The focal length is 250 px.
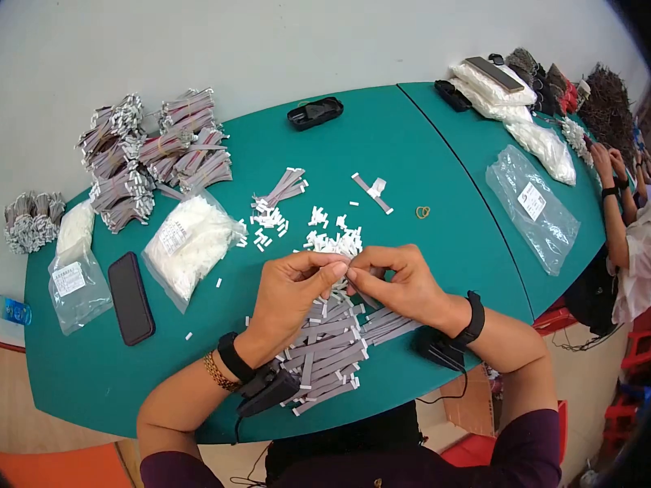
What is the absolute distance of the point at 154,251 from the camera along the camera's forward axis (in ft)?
1.084

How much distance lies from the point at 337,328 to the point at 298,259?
10.1 centimetres

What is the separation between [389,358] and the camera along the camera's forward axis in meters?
0.298

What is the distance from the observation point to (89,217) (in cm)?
37.0

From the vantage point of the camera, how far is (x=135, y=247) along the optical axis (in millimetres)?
359

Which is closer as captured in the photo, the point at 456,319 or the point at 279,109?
the point at 456,319

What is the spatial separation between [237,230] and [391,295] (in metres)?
0.250

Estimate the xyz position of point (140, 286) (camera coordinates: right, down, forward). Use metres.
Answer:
(-0.307, 0.074, 0.330)

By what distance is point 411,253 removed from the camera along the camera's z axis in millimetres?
242

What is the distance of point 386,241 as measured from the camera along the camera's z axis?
0.369 metres

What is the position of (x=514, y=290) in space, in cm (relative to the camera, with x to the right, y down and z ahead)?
(31.9, 7.8, 32.6)

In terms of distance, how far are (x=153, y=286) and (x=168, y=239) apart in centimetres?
8.8

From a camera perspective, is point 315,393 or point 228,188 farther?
point 228,188

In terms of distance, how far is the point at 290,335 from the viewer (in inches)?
9.28

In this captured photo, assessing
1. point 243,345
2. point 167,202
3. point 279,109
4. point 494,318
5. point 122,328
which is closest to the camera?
point 243,345

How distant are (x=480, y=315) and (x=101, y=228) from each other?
2.289 ft

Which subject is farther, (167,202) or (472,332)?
(167,202)

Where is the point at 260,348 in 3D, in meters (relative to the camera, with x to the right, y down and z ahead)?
(-0.062, 0.104, 0.225)

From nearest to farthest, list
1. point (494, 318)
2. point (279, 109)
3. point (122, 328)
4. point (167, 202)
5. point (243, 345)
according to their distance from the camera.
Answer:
point (243, 345) → point (494, 318) → point (122, 328) → point (167, 202) → point (279, 109)

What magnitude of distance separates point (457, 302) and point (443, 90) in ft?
1.694

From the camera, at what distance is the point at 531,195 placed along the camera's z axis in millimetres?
387

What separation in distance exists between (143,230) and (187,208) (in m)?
0.115

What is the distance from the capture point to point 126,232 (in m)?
0.371
